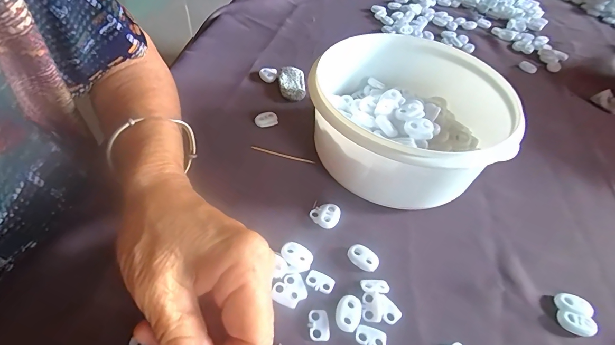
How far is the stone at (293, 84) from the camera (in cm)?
36.7
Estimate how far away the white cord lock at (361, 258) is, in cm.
24.1
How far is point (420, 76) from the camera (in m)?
0.253
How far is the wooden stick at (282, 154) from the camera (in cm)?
30.4
